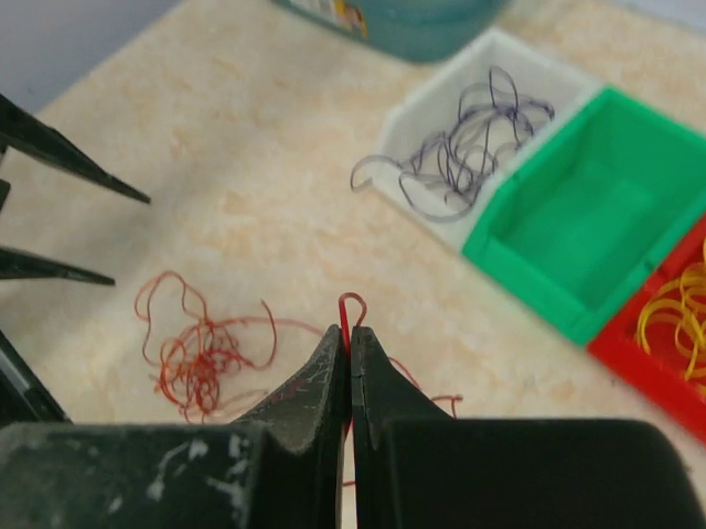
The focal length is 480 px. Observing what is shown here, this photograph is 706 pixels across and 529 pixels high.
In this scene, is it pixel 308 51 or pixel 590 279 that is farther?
pixel 308 51

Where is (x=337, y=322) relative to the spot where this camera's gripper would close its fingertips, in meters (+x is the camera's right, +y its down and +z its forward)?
(-0.014, 0.030, 0.276)

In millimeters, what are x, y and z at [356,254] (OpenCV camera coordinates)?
(4, -10, 447)

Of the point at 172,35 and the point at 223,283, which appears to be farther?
the point at 172,35

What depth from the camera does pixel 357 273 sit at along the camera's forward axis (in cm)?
43.7

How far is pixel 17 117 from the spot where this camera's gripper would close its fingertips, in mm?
219

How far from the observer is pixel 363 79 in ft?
1.801

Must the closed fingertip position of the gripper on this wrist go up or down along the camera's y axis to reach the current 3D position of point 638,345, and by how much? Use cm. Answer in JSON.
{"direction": "down", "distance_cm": 3.5}

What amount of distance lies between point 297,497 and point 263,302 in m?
0.399

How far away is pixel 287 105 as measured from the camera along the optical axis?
0.549 metres

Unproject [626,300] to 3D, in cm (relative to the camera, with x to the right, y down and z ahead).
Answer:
(18.7, 2.5, 32.0)

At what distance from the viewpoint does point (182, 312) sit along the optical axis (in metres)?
0.447

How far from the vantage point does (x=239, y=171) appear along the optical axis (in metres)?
0.515

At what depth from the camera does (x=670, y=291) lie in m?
0.360

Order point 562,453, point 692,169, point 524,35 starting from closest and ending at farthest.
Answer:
point 562,453, point 692,169, point 524,35

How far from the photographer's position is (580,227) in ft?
1.381

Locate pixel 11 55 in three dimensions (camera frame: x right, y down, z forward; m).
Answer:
(-0.424, -0.260, 0.599)

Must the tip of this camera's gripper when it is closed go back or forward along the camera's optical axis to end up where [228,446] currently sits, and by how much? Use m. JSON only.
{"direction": "back", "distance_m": 0.117}

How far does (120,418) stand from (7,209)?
0.302 meters

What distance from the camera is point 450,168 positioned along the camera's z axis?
0.471 meters

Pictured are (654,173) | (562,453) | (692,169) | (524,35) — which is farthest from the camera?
(524,35)

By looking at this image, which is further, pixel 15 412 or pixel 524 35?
pixel 524 35

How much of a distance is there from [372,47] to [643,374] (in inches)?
17.84

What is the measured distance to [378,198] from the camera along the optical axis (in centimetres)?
47.0

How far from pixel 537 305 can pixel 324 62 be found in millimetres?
387

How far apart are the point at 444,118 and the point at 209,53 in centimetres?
33.4

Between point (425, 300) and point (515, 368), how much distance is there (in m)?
0.093
